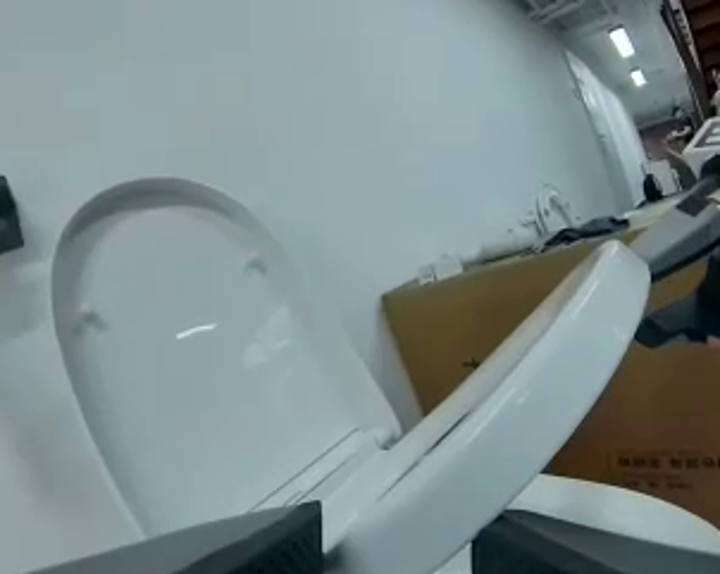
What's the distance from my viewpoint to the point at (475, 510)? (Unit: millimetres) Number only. 75
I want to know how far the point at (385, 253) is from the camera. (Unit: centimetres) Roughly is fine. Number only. 104
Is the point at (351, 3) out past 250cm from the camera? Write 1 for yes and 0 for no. 0
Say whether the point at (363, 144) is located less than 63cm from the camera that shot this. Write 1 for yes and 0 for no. 0
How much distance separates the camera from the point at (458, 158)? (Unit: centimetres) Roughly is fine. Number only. 140
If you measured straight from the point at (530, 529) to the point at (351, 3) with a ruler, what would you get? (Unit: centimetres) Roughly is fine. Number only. 159
